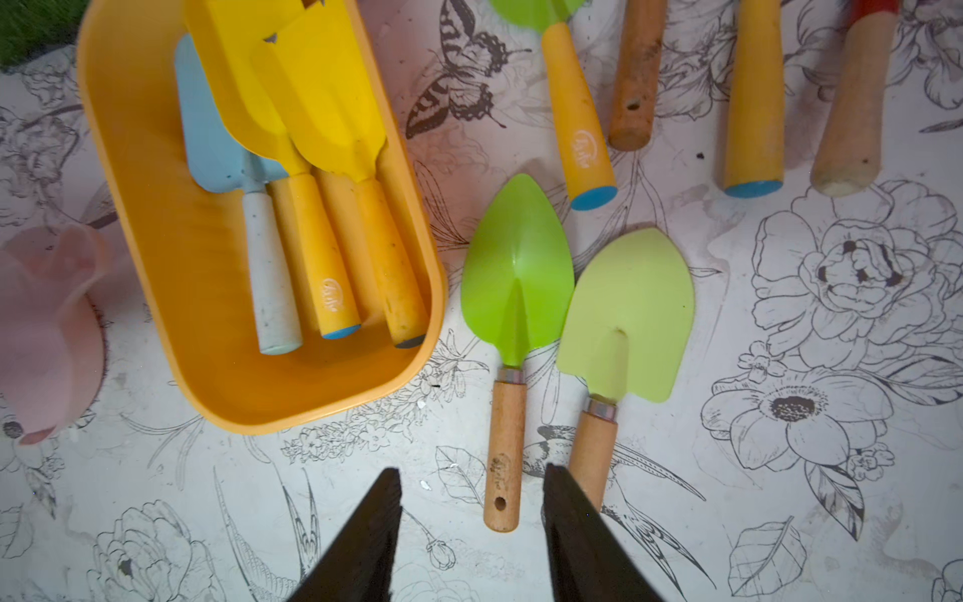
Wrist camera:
<question>What sign is the blue shovel at column 225, row 166's horizontal offset from centre if rightward counts as positive, negative or positive? Format: JSON</question>
<answer>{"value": "negative"}</answer>
<question>If the photo is rotated 90 degrees clockwise, which ends up farther left: the yellow shovel at column 309, row 63 or the blue shovel at column 225, row 166? Format: JSON</question>
<answer>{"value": "the blue shovel"}</answer>
<question>The yellow shovel at column 309, row 63 would linger in the frame longest under a pan in which direction, left or right? Format: JSON</question>
<answer>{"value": "left"}</answer>
